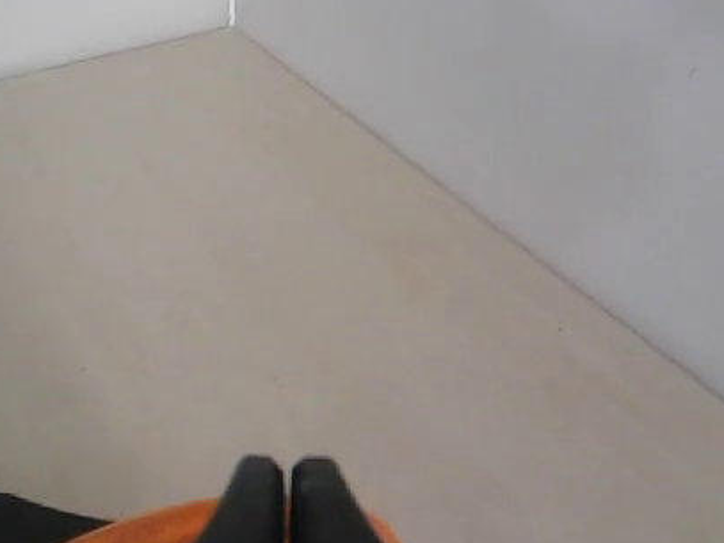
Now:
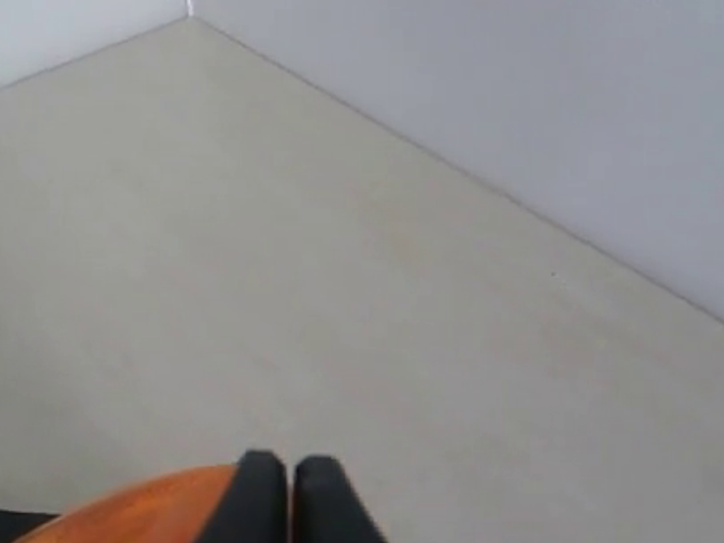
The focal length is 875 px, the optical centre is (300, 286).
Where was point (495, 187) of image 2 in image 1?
[514, 239]
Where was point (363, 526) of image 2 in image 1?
on the gripper
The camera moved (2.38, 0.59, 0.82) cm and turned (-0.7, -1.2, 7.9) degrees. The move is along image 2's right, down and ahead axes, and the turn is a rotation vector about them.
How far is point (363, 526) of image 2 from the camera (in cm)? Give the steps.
Match in image 1: it moves with the camera, so can't triangulate
Estimated depth ≈ 9.6 cm
